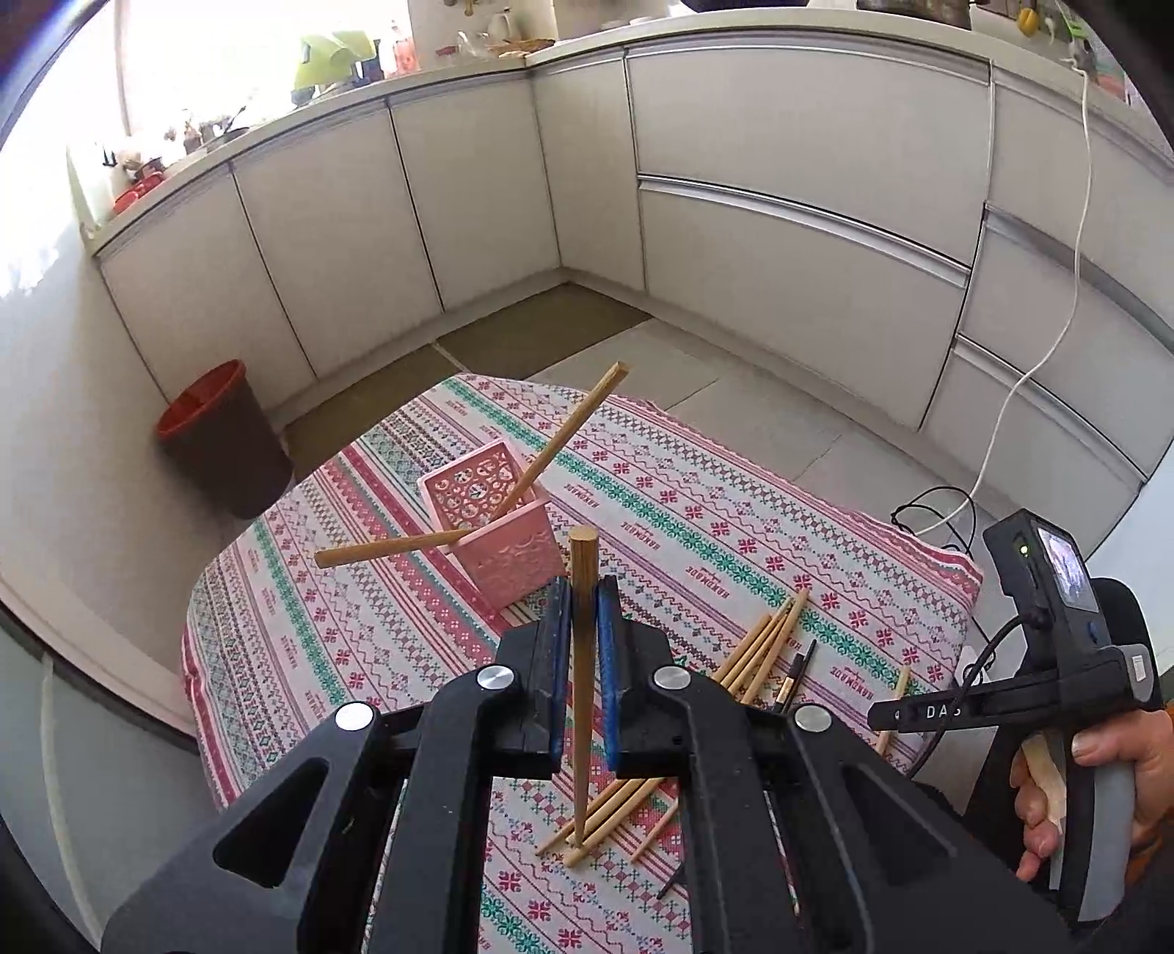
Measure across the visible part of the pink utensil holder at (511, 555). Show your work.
Physical size ≈ 12.0 cm
Edge pixels: (458, 458), (538, 588)
Size in pixels = √((538 - 458)² + (588 - 458)²) = 153 px
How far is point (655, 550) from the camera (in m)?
0.378
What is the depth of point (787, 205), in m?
0.636
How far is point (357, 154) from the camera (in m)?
0.766
